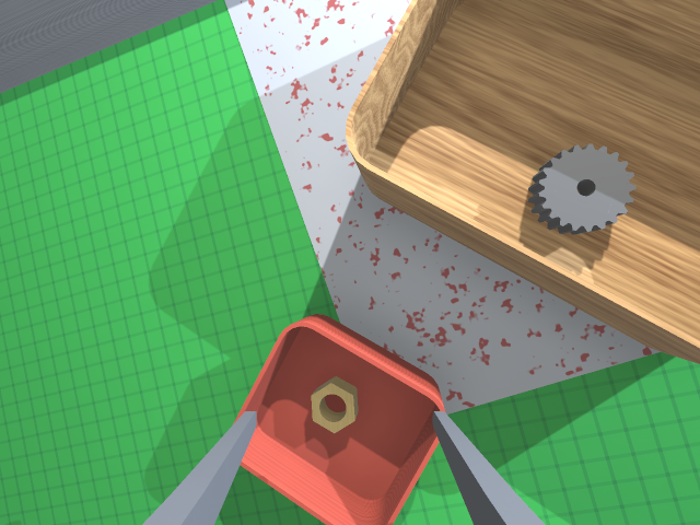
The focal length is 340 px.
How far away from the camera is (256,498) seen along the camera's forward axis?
0.279 m

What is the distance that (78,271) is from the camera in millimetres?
313

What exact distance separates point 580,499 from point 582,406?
0.065m

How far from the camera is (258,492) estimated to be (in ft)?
0.916

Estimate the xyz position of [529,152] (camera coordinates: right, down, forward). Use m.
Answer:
(0.131, -0.080, 0.246)

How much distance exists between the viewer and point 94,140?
0.313m

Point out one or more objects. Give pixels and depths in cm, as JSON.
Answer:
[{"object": "gear", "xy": [594, 184], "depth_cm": 22.0}, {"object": "bin", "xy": [533, 101], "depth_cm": 24.7}, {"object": "nut", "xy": [326, 412], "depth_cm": 25.9}, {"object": "tray", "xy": [357, 455], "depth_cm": 26.3}]

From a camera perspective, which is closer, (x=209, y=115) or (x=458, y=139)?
(x=458, y=139)

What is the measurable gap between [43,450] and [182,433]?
14.6 centimetres

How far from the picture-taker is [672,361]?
0.231 m

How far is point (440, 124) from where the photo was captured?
25.7 cm

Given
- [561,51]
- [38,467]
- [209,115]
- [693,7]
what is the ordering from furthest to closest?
[38,467], [209,115], [561,51], [693,7]

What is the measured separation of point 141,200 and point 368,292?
0.220 m

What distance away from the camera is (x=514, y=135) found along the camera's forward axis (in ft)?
0.814

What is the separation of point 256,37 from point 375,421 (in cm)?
33.1

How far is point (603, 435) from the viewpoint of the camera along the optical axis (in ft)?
0.779

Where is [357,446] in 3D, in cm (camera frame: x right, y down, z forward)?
(0.6, 14.3, 26.3)

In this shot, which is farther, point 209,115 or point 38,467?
point 38,467
